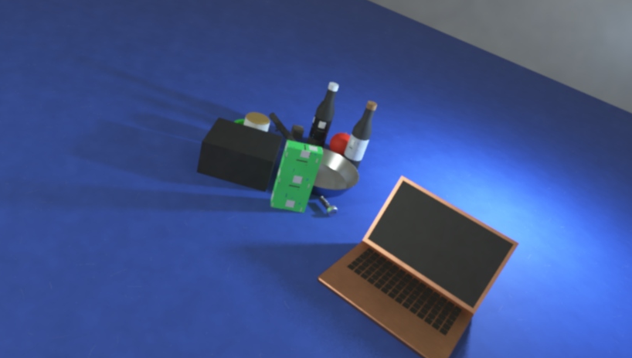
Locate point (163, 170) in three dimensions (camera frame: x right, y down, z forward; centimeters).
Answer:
(-40.5, -2.3, 124.5)

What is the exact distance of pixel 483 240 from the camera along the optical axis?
110.4 cm

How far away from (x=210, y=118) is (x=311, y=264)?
0.703 metres

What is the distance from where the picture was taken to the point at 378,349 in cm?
93.7

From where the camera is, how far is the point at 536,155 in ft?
7.023

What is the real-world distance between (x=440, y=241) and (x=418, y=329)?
0.237 meters

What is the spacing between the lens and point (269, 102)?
5.934 feet

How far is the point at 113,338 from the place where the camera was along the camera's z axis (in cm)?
79.9

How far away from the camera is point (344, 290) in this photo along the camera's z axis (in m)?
1.035

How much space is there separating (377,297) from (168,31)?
1.681m

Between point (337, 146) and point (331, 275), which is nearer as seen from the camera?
point (331, 275)

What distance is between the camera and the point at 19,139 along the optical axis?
1.185m

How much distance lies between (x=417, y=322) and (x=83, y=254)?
70.8 centimetres

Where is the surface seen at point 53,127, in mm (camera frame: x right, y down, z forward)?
(-710, -140, 1272)

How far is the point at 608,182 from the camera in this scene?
2.113 meters

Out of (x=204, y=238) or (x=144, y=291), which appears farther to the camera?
(x=204, y=238)

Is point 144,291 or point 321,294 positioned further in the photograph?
point 321,294

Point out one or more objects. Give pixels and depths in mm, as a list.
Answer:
- laptop [421,271]: 1145 mm
- box [296,176]: 1195 mm
- bottle [323,118]: 1516 mm
